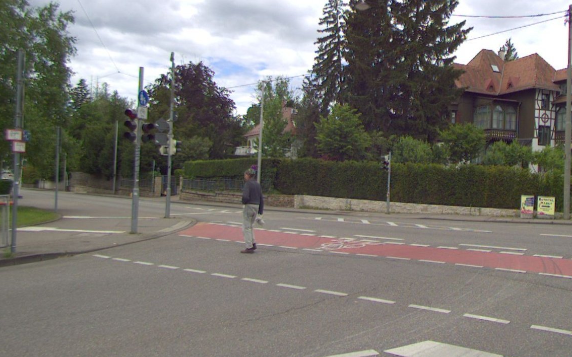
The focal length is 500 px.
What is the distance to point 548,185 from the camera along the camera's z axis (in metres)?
24.4

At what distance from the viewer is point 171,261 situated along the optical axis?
8926 mm

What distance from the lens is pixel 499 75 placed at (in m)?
54.9

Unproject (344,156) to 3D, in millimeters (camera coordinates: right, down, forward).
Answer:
(4492, -1581, 37051)

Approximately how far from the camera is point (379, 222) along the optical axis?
16473mm

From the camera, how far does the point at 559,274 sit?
7.25 m

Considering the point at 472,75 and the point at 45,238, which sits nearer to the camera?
the point at 45,238

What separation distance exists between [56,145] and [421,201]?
60.1 feet

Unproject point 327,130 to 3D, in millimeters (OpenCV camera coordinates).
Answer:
(2982, -3209, 34454)

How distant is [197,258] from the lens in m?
9.36

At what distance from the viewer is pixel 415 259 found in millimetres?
8713

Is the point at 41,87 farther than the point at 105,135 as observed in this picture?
No

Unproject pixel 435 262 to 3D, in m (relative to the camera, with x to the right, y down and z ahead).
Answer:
(2.60, 1.40, 8.42)

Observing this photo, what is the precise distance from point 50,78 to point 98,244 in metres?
13.1

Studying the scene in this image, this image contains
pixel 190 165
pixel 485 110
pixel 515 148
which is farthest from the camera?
pixel 485 110

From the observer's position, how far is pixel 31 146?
20146 mm

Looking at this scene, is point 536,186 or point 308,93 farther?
point 308,93

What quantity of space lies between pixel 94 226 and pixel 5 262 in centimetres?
499

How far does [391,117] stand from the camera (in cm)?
4104

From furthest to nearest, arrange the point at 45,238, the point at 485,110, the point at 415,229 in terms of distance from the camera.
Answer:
1. the point at 485,110
2. the point at 415,229
3. the point at 45,238

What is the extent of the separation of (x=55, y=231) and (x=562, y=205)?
21.5 metres

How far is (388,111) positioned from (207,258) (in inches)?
1506

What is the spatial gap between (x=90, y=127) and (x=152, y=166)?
19.9 meters
